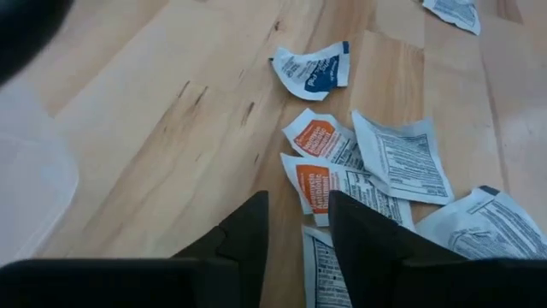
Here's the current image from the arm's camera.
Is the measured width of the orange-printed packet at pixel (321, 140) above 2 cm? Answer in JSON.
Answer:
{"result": true}
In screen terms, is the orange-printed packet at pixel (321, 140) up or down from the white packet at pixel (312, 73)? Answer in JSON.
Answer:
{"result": "down"}
